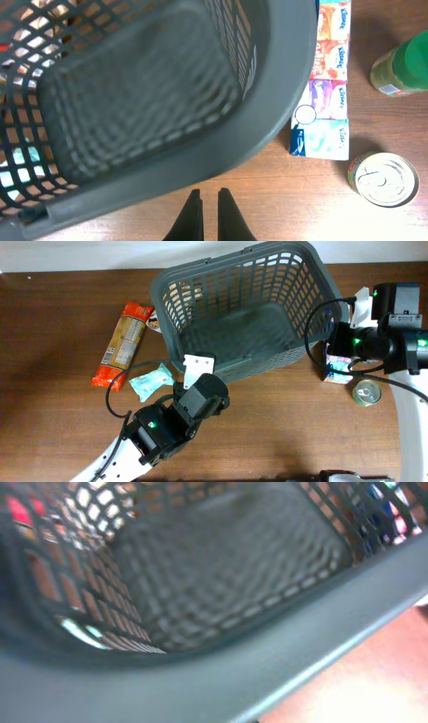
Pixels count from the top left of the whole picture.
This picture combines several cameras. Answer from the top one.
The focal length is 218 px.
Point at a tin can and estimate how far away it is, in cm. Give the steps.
Pixel: (382, 180)
Edges: (383, 152), (383, 207)
Apparent span = 207 - 152 = 55 px
Physical span ~ 7.4 cm
Depth = focal length * physical span / apparent span = 218 * 7.4 / 55 = 29.3 cm
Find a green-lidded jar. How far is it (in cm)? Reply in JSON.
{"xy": [404, 63], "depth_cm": 25.3}
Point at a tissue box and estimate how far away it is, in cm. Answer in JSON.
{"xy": [321, 100], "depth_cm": 29.1}
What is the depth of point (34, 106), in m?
0.414
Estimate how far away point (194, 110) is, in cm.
36.0
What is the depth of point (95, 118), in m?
0.399
